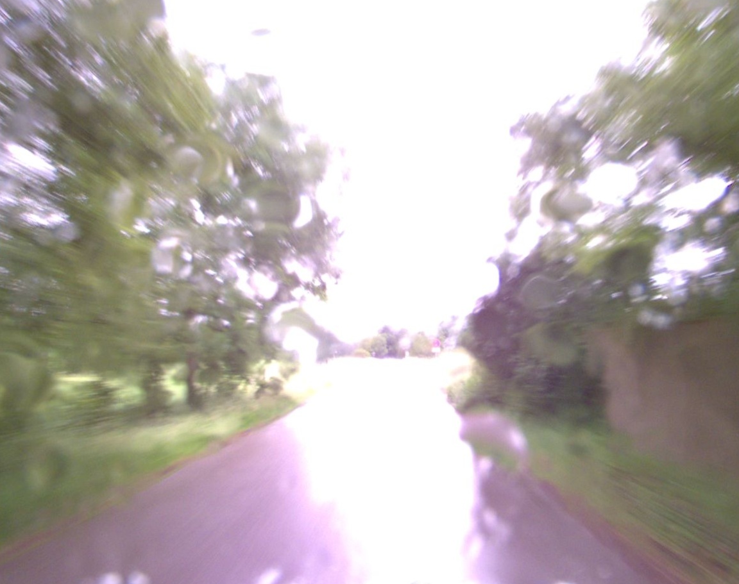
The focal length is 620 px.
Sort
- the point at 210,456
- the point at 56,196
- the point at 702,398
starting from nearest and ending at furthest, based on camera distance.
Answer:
1. the point at 702,398
2. the point at 56,196
3. the point at 210,456

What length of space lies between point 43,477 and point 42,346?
2041 millimetres

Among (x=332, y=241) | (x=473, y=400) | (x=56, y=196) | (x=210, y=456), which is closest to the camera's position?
(x=56, y=196)

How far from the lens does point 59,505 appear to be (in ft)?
20.6

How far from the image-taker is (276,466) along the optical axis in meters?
8.76

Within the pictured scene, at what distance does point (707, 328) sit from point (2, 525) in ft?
25.4

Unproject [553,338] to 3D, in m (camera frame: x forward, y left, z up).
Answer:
(11.42, -3.41, -0.86)

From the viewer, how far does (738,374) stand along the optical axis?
672 cm

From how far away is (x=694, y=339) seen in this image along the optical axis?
302 inches

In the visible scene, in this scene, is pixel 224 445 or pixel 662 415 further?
pixel 224 445

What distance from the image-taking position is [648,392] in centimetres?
908

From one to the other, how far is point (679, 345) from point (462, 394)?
904 cm

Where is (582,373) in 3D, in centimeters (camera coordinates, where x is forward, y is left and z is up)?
(1096, -381, -146)

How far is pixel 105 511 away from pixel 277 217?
10.5m

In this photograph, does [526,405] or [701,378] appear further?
[526,405]

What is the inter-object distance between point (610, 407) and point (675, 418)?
257cm

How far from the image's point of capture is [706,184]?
964 centimetres

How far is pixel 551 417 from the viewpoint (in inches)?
439

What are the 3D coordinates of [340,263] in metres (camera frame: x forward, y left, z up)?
(18.57, 0.82, 0.80)

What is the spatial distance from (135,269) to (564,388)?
759cm

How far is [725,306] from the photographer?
612cm

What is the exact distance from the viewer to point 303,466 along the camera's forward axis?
8.70 m

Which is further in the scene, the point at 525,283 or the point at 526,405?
the point at 525,283
